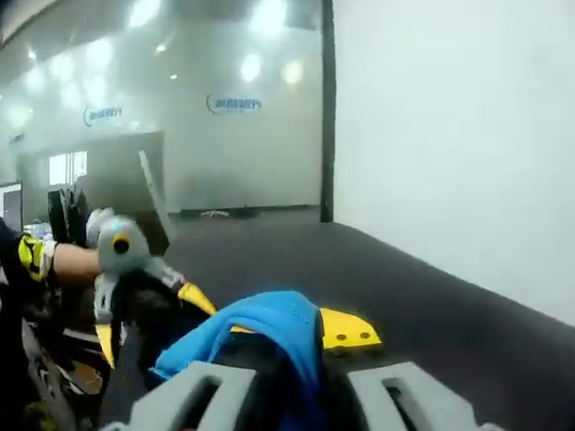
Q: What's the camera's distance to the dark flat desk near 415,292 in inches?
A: Maybe 15.5 inches.
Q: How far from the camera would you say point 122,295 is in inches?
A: Around 8.5 inches.
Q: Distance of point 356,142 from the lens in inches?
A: The camera is 32.8 inches from point 356,142.
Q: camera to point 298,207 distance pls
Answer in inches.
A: 42.4 inches from the camera.
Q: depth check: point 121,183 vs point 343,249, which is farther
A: Point 121,183, it's more distant.
